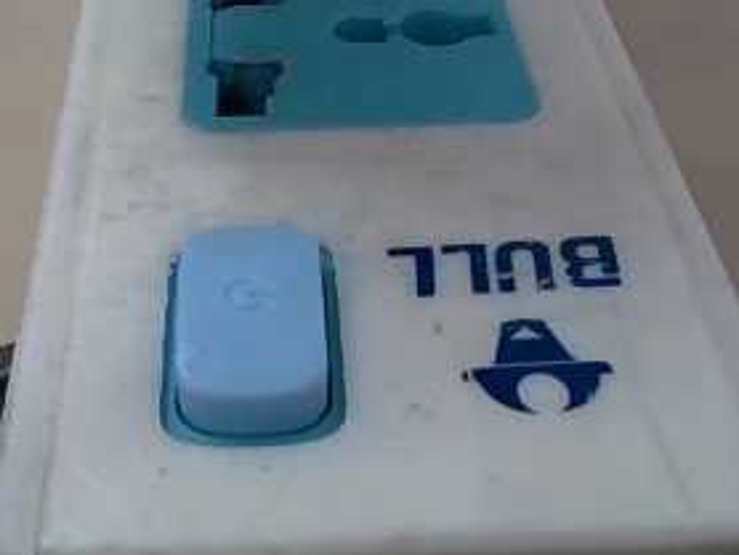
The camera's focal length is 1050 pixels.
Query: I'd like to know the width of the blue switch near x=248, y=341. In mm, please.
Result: 11 millimeters.
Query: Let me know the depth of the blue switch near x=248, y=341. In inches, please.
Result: 3 inches.
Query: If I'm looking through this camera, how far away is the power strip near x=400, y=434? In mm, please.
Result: 69 millimeters.
